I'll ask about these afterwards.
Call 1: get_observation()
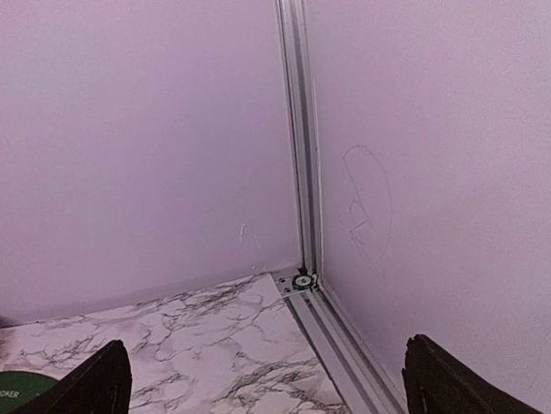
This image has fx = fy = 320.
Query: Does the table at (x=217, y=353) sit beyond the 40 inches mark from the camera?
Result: No.
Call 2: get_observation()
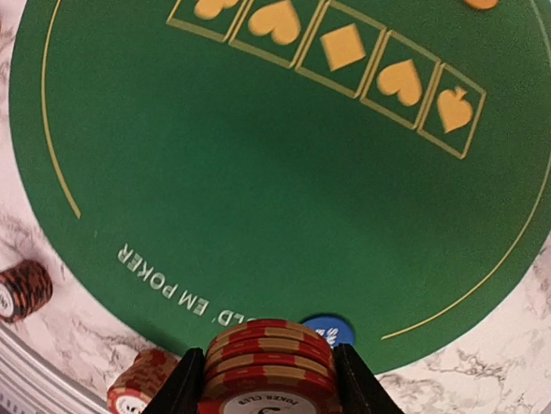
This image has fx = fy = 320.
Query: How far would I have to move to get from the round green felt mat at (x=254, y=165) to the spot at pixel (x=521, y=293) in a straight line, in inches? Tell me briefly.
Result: Close to 10.4 inches.
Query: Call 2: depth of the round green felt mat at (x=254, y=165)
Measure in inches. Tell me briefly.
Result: Estimated at 7.7 inches.
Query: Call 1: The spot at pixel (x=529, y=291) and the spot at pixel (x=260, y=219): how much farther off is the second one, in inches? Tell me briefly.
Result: 14.5 inches.
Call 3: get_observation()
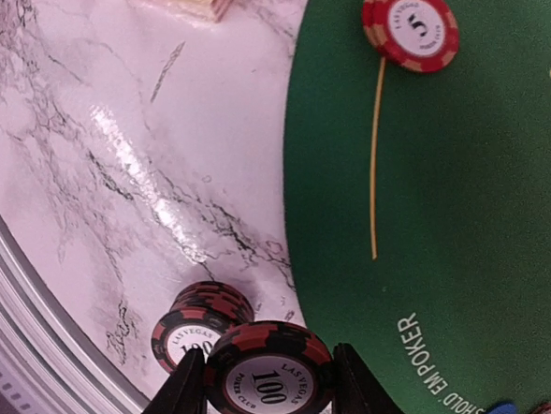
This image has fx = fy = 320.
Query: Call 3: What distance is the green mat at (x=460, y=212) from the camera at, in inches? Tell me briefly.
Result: That's 5.3 inches.
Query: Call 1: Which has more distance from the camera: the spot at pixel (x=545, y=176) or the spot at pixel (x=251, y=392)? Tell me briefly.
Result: The spot at pixel (x=251, y=392) is more distant.
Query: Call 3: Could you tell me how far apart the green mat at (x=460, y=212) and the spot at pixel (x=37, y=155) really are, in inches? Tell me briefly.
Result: My estimate is 8.1 inches.
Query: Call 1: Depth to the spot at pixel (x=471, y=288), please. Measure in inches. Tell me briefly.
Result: Estimated at 8.9 inches.
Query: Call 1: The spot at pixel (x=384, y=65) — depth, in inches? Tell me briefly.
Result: Close to 10.5 inches.
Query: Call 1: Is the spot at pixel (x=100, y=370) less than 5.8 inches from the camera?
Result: Yes.
